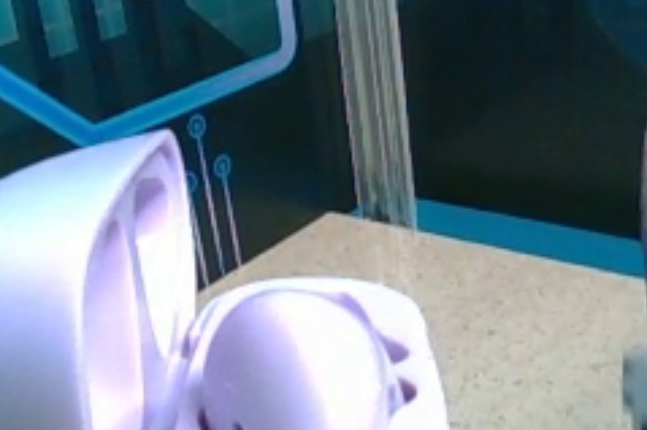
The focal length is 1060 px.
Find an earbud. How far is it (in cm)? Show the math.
Pixel: (293, 369)
Endpoints: (201, 394), (388, 394)
Size in pixels = 388 - 201 = 187 px
Real size ≈ 1.2 cm
Distance = focal length · real size / size in pixels = 1060 · 1.2 / 187 = 6.8 cm
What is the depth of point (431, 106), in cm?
90.9
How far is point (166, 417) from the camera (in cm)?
7.2
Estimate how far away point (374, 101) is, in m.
0.913
